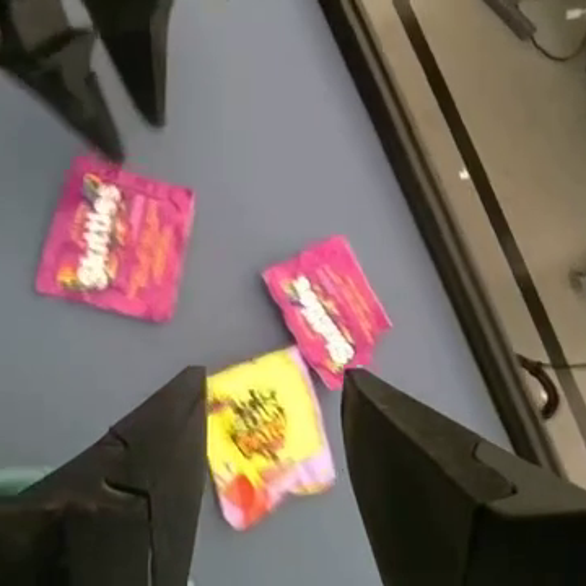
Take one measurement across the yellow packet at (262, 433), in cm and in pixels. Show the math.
Physical span ≈ 8.0 cm
Edges: (242, 363), (282, 500)
Span in pixels = √((282 − 242)² + (500 − 363)²) = 143 px
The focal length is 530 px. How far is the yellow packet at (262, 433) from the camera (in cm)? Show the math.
Distance = focal length × physical span / span in pixels = 530 × 8.0 / 143 = 29.7 cm
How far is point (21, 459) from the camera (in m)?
0.26
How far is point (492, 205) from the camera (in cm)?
162.2
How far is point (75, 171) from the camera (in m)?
0.29
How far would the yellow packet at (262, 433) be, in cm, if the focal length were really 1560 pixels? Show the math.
Distance = focal length × physical span / span in pixels = 1560 × 8.0 / 143 = 87.3 cm
